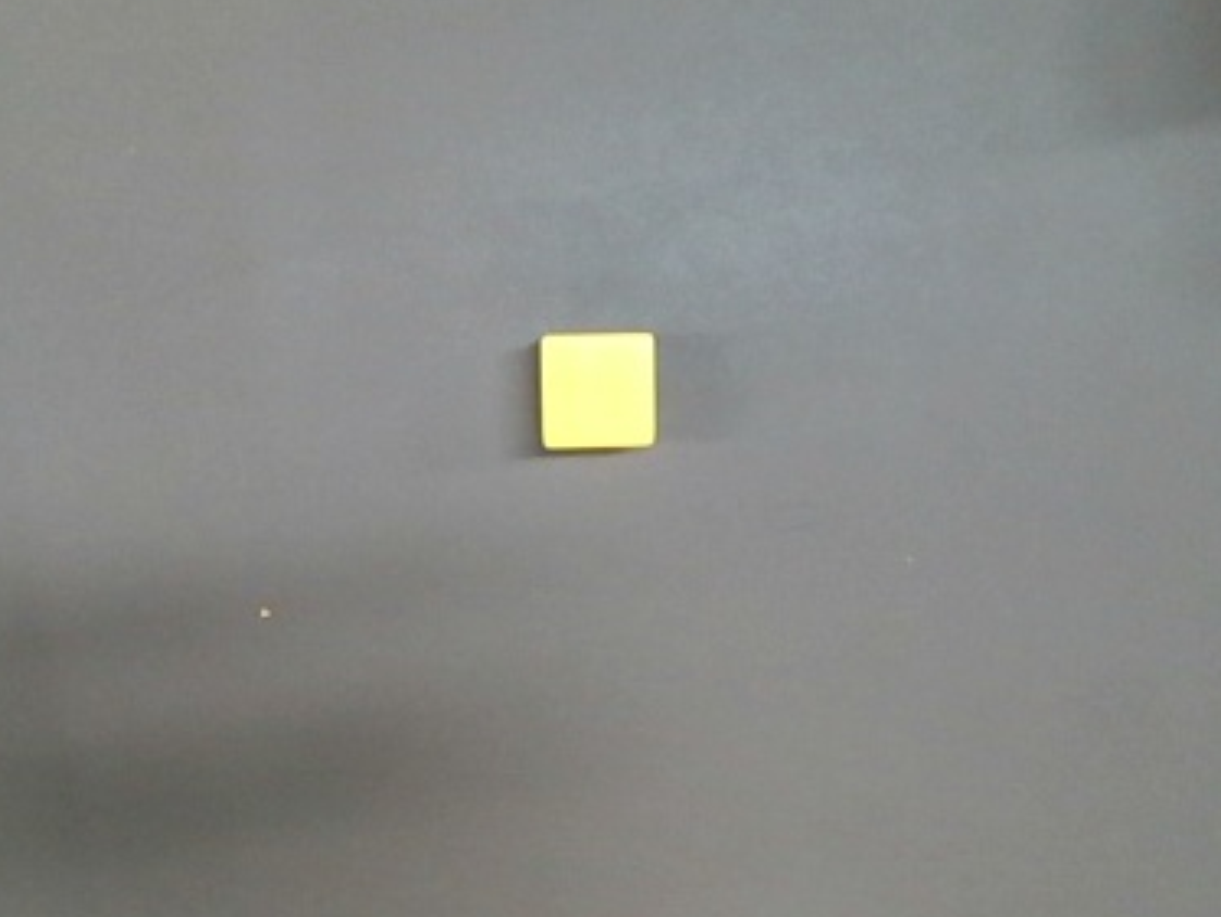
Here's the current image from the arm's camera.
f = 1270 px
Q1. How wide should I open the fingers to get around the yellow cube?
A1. Something like 5.0cm.

